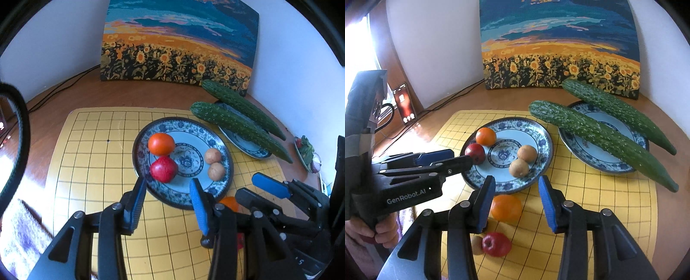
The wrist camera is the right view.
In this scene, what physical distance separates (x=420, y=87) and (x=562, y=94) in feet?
1.712

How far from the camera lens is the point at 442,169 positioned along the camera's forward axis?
4.48 inches

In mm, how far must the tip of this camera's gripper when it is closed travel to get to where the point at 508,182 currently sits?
47

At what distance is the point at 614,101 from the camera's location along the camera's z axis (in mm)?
176

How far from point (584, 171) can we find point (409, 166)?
0.238 m

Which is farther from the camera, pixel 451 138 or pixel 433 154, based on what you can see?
pixel 451 138

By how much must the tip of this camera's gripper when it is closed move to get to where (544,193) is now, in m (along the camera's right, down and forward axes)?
(0.020, 0.002, -0.031)

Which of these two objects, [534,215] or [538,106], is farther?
[538,106]

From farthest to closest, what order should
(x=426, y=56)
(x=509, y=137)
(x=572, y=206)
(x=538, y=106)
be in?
1. (x=426, y=56)
2. (x=509, y=137)
3. (x=538, y=106)
4. (x=572, y=206)

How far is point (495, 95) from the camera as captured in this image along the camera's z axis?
1.208 feet

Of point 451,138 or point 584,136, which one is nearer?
point 584,136

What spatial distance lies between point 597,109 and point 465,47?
47.6cm

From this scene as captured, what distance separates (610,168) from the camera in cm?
14.7

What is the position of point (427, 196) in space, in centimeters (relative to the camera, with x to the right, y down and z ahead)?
(-6.7, 3.8, 7.6)

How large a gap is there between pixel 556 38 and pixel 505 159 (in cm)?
34.1

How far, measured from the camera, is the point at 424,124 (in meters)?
0.358

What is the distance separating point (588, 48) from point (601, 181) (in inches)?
13.12

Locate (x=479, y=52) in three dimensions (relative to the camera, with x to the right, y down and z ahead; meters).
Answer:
(-0.140, -0.342, 0.390)

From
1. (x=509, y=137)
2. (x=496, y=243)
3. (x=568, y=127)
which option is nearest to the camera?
(x=496, y=243)

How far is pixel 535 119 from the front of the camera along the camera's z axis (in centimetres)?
25.7

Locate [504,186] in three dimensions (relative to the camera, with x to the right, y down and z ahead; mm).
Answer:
(-18, 55, 168)

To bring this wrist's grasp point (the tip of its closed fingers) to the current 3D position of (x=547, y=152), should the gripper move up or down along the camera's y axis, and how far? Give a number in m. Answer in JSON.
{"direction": "up", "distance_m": 0.026}

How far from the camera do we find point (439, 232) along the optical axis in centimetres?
5.8

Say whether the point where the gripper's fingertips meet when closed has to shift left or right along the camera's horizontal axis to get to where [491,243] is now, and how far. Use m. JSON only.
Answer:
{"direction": "left", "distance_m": 0.027}

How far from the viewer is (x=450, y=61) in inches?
14.89

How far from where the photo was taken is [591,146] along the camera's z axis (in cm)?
18.6

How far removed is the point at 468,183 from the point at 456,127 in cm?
17.2
